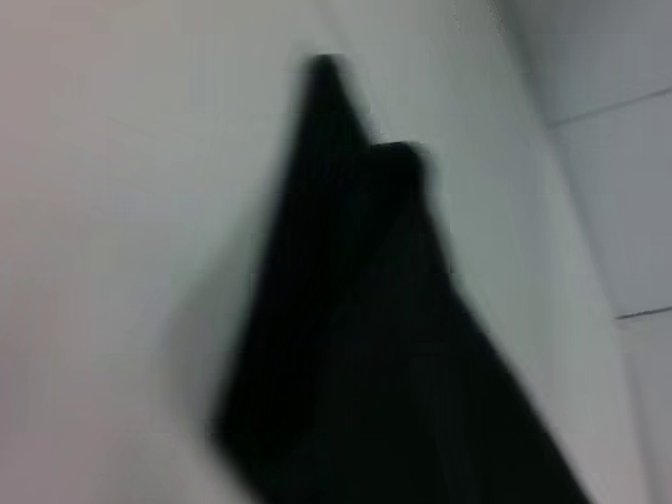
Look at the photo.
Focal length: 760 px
[request] How far back from the lens is the spot at x=60, y=352? Tell me briefly.
[reply] Maybe 6.7 in.
[request] How far apart, point to point, are the spot at x=516, y=13 and the spot at x=60, y=352? Tell me briefly.
[reply] 37.1 in or so.
[request] Range to the spot at x=545, y=149? Tell me briefly.
[reply] Looks like 39.7 in.
